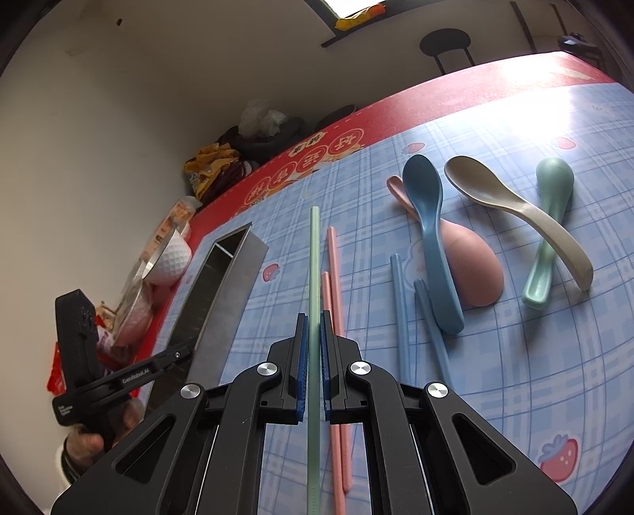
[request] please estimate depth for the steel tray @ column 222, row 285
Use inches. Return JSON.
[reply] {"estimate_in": 9.5}
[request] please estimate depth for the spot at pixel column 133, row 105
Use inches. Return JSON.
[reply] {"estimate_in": 29.8}
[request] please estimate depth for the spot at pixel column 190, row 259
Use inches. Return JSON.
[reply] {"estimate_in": 20.4}
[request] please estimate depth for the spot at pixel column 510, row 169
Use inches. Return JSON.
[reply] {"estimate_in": 5.8}
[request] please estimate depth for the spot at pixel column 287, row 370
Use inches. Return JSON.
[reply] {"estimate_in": 3.1}
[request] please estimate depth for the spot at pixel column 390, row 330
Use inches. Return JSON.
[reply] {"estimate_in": 5.9}
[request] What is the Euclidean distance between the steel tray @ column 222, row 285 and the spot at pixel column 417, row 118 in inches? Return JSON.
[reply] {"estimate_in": 13.4}
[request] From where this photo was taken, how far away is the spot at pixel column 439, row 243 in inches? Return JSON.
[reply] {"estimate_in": 5.3}
